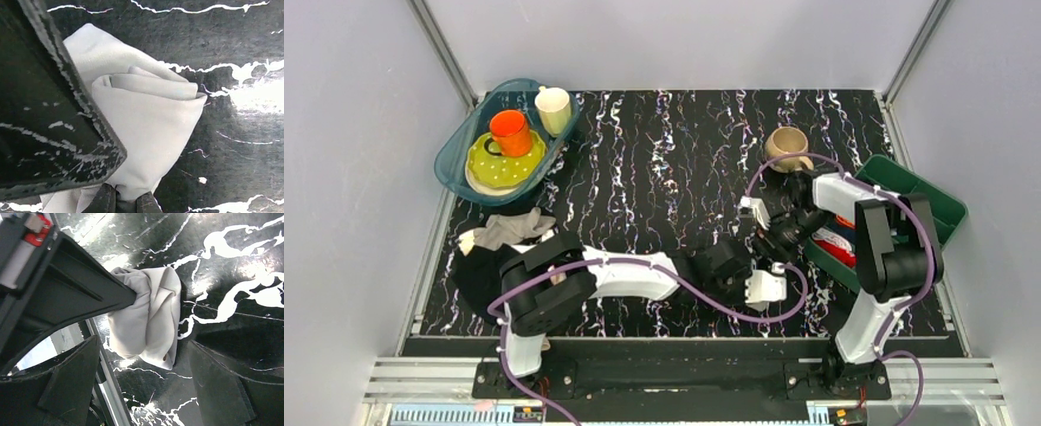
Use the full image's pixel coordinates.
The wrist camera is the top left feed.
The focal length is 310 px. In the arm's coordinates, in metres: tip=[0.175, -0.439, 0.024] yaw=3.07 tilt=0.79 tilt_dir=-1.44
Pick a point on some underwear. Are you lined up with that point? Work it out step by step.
Underwear: pixel (145, 121)
Where the gripper would land if lowered vertically: (130, 191)
Error right in the picture ≈ 0.011 m
Error up in the picture ≈ 0.034 m
Picture right, in the arm's axes = (cos(yaw), sin(yaw)) = (cos(3.07), sin(3.07)) = (-0.997, 0.072)
Picture up, in the arm's axes = (-sin(yaw), cos(yaw)) = (-0.072, -0.997)
Move = error right × picture right + error up × picture up = 0.011 × (-0.997, 0.072) + 0.034 × (-0.072, -0.997) = (-0.013, -0.033) m
Target = tip + move = (0.175, -0.439) + (-0.013, -0.033) = (0.162, -0.472) m
Length of the move = √((-0.013)² + (-0.033)²) = 0.035 m
Lined up (within 0.02 m)? 0.035 ≥ 0.02, so no
